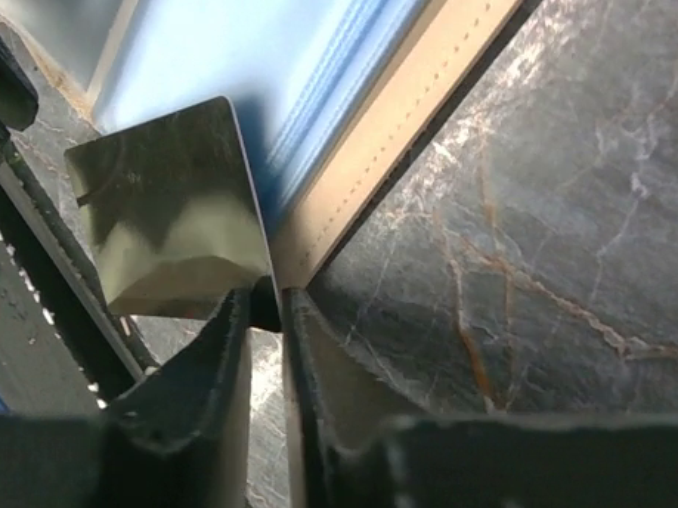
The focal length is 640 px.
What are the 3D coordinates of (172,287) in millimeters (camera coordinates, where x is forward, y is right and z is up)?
(167, -45, -9)

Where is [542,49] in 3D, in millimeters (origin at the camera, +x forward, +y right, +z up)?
(112, 35, 35)

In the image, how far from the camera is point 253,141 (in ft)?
0.472

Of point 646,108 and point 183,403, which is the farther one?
point 646,108

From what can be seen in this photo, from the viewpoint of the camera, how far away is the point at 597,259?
115 millimetres

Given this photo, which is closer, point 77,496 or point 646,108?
point 77,496

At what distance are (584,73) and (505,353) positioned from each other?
0.053 metres

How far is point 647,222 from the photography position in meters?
0.109

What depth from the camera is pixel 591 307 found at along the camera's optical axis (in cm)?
11.7

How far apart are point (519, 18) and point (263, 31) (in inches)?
2.10

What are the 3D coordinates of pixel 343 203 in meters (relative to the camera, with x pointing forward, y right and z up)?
(0.138, 0.001, 0.011)

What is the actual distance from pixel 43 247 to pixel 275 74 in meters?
0.136

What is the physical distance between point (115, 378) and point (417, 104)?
0.146m

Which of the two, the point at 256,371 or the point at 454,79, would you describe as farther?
the point at 256,371

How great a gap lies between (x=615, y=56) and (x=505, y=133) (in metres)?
0.021

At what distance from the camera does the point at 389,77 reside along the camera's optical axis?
4.89 inches

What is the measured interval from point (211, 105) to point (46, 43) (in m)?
0.090

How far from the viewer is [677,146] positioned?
10.5 centimetres

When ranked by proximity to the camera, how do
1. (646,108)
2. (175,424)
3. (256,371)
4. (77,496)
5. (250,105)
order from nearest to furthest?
1. (77,496)
2. (175,424)
3. (646,108)
4. (250,105)
5. (256,371)

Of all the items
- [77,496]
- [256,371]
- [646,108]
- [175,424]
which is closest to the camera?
[77,496]

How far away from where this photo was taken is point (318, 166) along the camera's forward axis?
0.451 feet

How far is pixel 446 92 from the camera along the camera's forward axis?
0.119 m

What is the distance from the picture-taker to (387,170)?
0.429 feet
